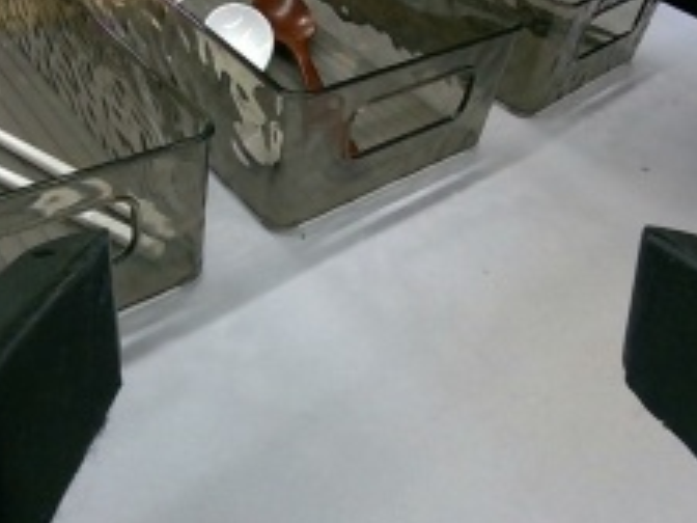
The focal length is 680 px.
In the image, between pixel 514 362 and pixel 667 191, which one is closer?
pixel 514 362

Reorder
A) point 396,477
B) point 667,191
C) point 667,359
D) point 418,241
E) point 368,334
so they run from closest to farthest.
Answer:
point 667,359 → point 396,477 → point 368,334 → point 418,241 → point 667,191

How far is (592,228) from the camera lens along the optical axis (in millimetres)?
356

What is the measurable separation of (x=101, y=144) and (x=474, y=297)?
19.7cm

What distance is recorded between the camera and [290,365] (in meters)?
0.266

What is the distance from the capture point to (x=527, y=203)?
362mm

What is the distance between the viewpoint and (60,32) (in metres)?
0.322

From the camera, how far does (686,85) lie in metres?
0.487

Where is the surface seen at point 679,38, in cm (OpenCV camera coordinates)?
(26.8, -18.0, 54.5)

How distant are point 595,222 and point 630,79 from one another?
0.178m

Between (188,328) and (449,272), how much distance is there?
0.122 meters

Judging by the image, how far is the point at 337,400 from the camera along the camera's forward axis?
259 millimetres

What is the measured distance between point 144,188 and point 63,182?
0.031 m

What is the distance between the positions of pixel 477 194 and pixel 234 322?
0.155 m

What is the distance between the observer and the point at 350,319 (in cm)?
28.7

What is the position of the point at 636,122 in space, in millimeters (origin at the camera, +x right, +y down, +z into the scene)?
(186, -90, 439)

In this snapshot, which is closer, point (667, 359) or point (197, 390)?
point (667, 359)

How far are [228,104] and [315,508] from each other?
0.172 meters

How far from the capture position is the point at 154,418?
24.0cm

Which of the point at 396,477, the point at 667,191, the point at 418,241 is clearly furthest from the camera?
the point at 667,191

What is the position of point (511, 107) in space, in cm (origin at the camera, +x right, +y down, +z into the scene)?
(10.2, -9.7, 42.2)

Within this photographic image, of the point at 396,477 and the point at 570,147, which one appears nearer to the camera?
the point at 396,477

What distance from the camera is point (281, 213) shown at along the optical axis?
30.6 centimetres
